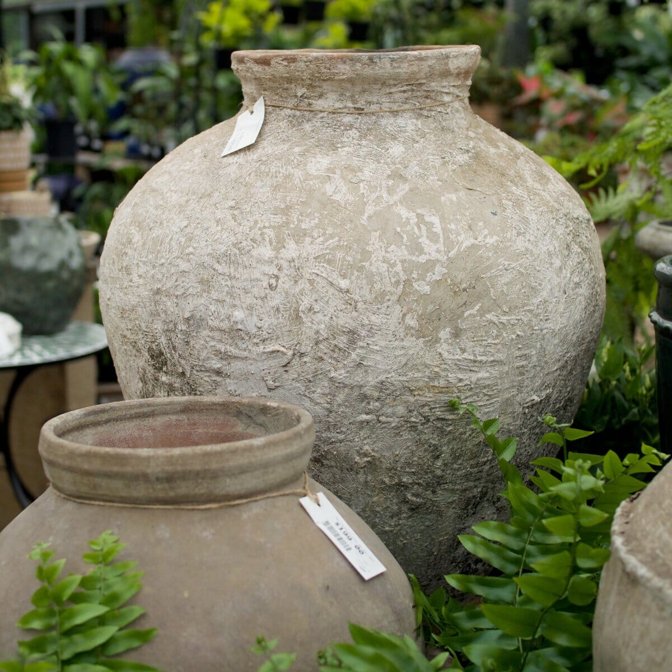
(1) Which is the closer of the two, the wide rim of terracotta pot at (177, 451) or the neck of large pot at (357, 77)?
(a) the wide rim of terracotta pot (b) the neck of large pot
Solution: a
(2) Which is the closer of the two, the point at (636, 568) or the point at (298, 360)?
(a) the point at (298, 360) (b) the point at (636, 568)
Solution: b
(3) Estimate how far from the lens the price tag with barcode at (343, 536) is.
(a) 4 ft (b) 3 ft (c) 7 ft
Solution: a
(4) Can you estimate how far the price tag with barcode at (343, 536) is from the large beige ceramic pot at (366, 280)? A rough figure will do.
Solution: 1 ft.
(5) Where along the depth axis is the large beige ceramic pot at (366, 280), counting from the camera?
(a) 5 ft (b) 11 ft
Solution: a
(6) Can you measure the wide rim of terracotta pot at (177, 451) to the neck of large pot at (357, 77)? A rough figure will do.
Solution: 2 ft.
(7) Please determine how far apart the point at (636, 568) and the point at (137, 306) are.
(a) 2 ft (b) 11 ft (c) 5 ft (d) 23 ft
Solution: a
